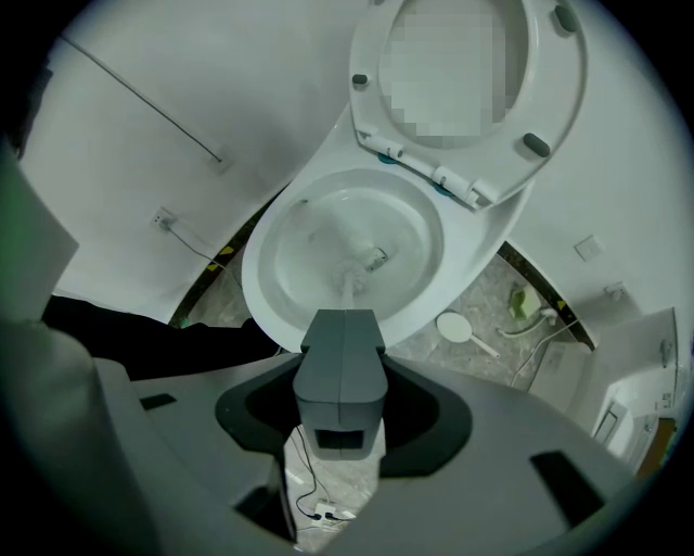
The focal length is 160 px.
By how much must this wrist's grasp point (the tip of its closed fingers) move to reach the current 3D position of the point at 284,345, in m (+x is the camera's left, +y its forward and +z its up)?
(0.086, 0.115, -0.051)

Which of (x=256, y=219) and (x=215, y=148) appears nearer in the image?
(x=215, y=148)

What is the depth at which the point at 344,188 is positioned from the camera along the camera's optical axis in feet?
1.218

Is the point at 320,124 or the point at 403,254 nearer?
the point at 403,254

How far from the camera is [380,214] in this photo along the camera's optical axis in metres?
0.398

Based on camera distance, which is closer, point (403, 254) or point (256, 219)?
point (403, 254)

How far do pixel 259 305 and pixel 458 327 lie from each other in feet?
2.126

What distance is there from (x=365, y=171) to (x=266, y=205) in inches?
25.53

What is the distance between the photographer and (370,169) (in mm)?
322

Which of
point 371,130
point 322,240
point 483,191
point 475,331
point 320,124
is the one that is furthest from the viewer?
point 320,124

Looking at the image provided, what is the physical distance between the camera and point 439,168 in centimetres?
23.8

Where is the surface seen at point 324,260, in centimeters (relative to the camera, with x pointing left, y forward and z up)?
(5.8, 41.8, 3.9)

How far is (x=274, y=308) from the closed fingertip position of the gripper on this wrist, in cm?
18.9

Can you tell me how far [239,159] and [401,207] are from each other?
0.688 metres

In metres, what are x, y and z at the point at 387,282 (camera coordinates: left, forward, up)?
(-0.094, 0.374, -0.018)

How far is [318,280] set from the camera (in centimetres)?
38.3

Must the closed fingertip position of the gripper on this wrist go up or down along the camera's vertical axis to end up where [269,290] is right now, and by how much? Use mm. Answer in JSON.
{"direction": "up", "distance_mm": 25}

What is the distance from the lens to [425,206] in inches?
11.69

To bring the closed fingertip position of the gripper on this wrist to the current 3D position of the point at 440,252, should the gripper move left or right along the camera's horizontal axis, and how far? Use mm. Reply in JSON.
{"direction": "right", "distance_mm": 164}

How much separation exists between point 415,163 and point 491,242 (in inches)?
8.01

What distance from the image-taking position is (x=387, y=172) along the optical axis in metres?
0.310

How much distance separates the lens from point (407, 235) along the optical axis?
366 millimetres

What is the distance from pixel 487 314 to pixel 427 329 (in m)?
0.296

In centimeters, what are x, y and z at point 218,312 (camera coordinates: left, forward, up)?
(65.4, 69.5, -18.8)

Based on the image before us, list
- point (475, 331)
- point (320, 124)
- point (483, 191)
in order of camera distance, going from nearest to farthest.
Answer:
point (483, 191)
point (475, 331)
point (320, 124)

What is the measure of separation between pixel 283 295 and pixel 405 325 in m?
0.232

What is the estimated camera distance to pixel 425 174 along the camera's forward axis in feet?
0.876
